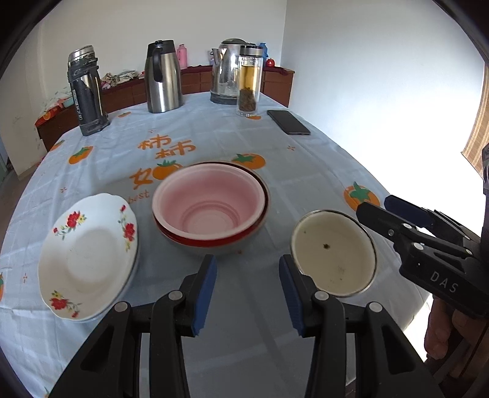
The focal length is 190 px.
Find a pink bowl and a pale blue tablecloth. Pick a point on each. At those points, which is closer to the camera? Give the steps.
Pink bowl: at (211, 205), depth ≈ 23.5 cm
Pale blue tablecloth: at (213, 134), depth ≈ 40.3 cm
Comparison: 23.5 < 40.3
Closer to the camera: pink bowl
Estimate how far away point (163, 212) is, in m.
0.180
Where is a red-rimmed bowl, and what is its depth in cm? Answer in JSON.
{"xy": [213, 241], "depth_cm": 15.1}
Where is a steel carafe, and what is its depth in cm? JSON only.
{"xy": [161, 81], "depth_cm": 44.0}
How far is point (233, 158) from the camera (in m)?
0.343
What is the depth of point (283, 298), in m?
0.184
